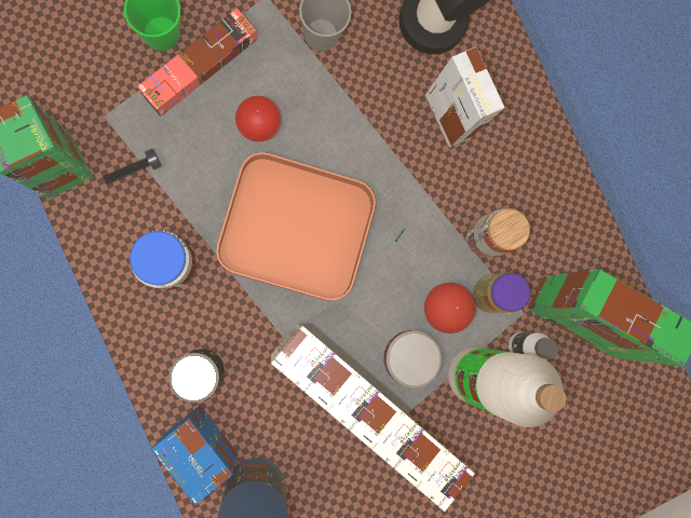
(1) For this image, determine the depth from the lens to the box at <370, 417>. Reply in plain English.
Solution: Close to 90.9cm.
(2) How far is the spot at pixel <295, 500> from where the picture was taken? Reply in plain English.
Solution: It's 108.6cm away.
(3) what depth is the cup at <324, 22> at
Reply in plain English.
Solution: 114.3cm.
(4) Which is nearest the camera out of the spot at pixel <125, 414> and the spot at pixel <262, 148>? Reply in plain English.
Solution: the spot at pixel <262, 148>
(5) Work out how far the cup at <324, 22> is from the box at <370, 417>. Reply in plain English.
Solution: I'd say 62.0cm.
